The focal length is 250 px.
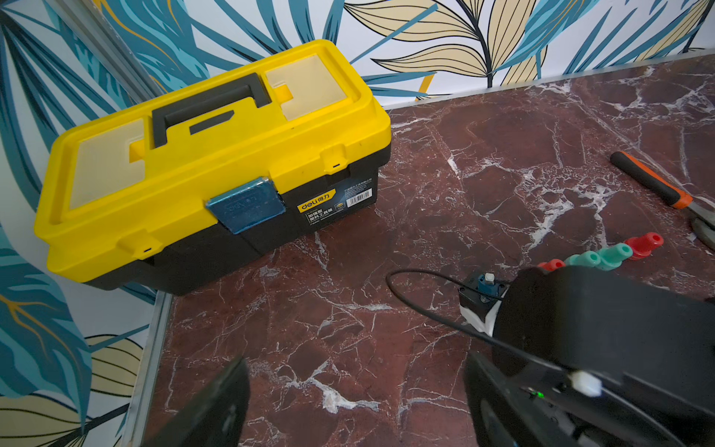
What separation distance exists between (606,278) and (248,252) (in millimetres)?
360

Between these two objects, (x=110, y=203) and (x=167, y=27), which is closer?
(x=110, y=203)

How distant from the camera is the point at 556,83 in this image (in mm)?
517

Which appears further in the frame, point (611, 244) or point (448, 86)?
point (448, 86)

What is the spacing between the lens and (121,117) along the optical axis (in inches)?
10.93

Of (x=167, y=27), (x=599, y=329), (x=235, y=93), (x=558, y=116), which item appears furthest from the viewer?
(x=558, y=116)

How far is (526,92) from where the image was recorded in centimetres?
51.2

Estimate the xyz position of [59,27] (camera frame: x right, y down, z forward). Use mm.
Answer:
(-398, -244, 335)

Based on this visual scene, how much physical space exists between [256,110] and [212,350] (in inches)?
11.38

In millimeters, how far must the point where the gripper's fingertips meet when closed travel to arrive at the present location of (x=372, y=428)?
247

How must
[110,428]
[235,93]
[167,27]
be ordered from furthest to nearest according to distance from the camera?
[167,27] → [110,428] → [235,93]

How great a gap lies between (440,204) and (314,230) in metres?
0.205

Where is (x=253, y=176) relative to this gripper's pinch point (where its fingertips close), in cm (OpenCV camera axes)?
(-10.5, -9.4, 15.8)

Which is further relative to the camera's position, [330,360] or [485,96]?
[485,96]

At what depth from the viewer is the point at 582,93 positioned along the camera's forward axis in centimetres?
49.7

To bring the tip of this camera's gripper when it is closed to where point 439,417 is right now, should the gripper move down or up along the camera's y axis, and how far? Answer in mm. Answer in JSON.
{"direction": "down", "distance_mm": 152}

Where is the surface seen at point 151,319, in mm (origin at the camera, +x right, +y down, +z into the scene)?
(-329, 145, 400)

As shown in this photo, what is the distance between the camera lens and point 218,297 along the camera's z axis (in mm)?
361

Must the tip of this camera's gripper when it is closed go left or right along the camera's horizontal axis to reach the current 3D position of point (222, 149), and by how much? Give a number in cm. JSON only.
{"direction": "left", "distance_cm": 13.2}

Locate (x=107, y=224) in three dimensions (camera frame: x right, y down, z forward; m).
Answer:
(-0.224, 0.002, 0.225)

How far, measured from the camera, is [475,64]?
50.9cm

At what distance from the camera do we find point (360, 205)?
1.289ft

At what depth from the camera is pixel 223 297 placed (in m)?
0.361

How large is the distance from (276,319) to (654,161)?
64.1 centimetres

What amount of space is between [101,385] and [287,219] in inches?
12.04

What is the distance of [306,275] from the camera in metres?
0.367

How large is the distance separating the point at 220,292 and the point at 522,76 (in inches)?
27.95
